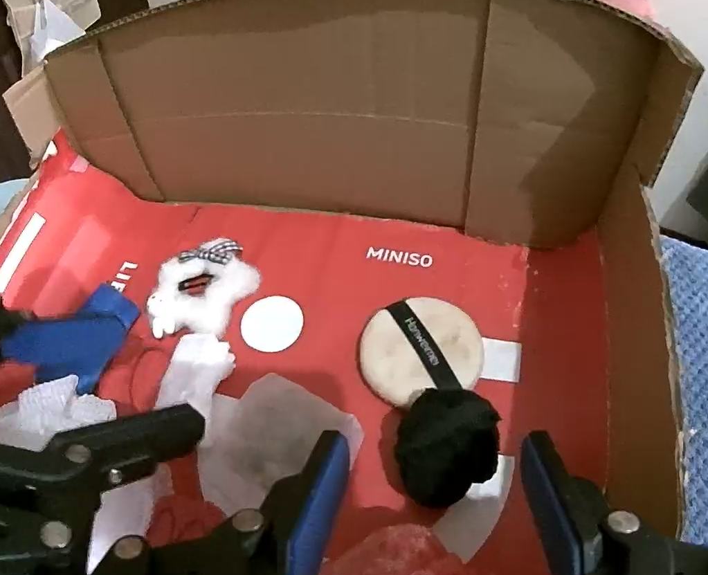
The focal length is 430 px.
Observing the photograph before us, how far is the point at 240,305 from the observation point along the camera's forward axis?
21.7cm

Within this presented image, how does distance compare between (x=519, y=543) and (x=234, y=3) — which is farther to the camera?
(x=234, y=3)

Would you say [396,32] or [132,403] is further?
[132,403]

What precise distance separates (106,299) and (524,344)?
0.758ft

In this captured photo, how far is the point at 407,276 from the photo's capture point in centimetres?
21.6

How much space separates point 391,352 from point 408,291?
0.135 feet

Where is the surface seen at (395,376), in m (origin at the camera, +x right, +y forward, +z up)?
(0.017, 0.174, -0.037)

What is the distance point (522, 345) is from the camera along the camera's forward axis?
7.27 inches

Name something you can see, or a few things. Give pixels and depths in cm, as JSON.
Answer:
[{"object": "black fluffy ball", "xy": [447, 456], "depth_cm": 13.3}]

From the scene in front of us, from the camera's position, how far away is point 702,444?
0.14m

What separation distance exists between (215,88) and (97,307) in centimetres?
13.6

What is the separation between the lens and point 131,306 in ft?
0.72

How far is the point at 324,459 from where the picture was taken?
0.10 m

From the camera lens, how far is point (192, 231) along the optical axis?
25.7 cm

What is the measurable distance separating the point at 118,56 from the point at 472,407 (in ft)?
0.84

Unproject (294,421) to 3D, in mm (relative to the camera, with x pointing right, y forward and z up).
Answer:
(-26, 167, -54)

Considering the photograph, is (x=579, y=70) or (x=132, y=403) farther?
(x=132, y=403)

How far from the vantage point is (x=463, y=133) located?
18.0 centimetres
